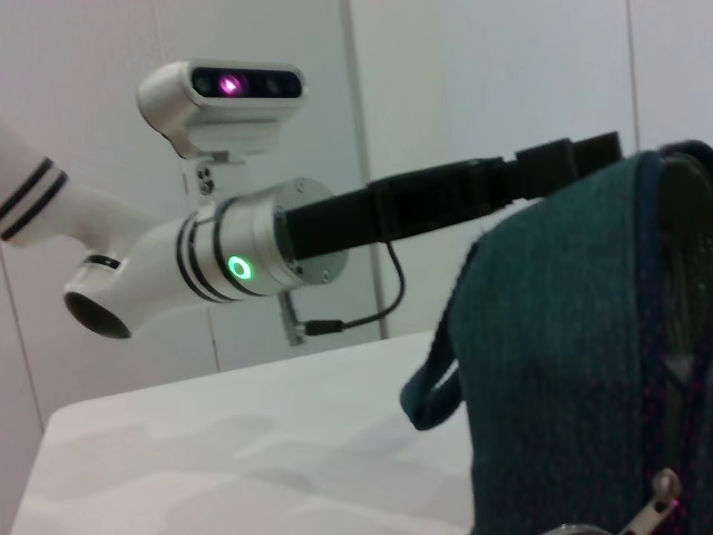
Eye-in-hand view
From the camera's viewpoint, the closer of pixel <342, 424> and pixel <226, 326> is pixel <342, 424>.
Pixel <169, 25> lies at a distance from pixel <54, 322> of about 0.61 meters.
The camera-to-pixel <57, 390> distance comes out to 1.35 meters.
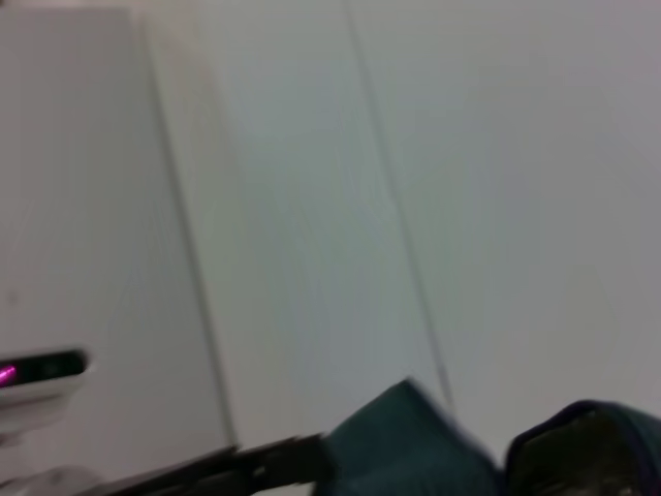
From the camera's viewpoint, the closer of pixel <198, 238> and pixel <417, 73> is pixel <417, 73>.
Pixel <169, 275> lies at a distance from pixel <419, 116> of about 0.85 meters.
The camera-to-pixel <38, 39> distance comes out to 1.30 meters.
